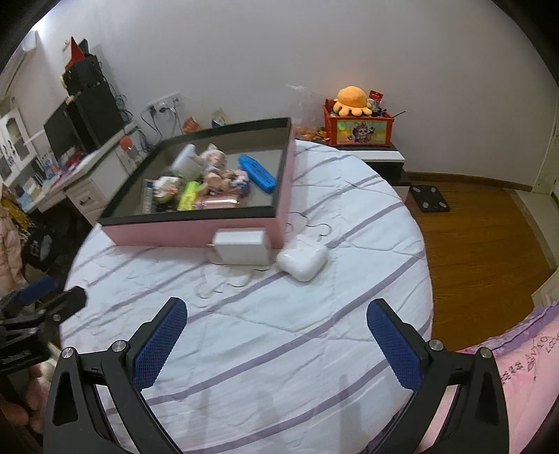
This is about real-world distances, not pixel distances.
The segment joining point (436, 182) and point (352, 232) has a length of 160.4 cm.
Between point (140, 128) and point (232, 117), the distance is 63.1 cm.
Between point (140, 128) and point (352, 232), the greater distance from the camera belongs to point (140, 128).
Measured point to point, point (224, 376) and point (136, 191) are 34.3 cm apart.
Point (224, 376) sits 15.3 cm from the camera.
